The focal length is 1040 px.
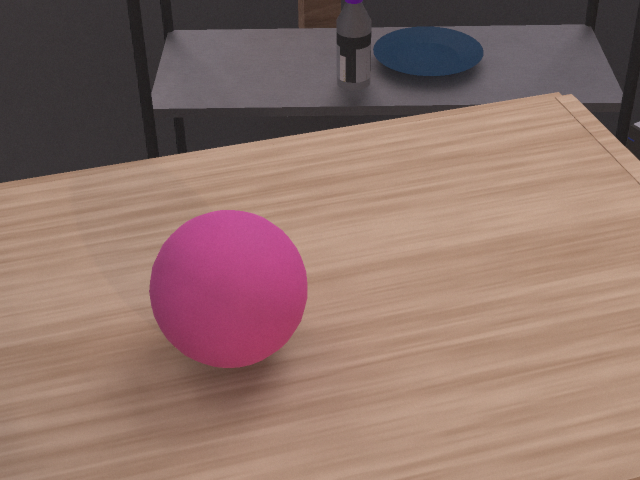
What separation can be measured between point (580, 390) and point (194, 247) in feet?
0.336

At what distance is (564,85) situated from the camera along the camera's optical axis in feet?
5.836

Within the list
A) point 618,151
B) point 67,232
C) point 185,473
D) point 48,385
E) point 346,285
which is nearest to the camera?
point 185,473

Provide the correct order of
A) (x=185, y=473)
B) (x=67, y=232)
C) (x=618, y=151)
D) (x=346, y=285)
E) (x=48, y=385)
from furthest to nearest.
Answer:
(x=618, y=151) > (x=67, y=232) > (x=346, y=285) > (x=48, y=385) > (x=185, y=473)

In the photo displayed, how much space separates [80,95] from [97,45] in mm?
258

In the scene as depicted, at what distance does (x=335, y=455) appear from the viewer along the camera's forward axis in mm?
244

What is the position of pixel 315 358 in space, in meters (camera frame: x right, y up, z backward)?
(-0.001, -0.031, -0.271)

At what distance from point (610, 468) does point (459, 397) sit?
4.0 cm

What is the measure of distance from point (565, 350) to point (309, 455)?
0.075 m

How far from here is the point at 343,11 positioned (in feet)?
5.619

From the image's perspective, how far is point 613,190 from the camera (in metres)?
0.331

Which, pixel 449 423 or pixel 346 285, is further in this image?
pixel 346 285

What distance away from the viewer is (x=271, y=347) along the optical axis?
0.254 meters

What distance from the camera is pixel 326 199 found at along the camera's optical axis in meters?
0.330

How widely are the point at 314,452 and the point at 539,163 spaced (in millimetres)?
145

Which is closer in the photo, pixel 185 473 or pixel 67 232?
pixel 185 473

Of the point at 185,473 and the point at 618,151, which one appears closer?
the point at 185,473

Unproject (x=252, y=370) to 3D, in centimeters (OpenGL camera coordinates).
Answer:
(-1.7, -3.4, -26.8)

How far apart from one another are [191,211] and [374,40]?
5.413 feet

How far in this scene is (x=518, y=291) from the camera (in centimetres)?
29.2

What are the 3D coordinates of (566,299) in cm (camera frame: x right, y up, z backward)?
(6.8, -1.6, -28.8)

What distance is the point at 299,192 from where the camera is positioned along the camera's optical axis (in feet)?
1.093

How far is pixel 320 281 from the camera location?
0.297 m
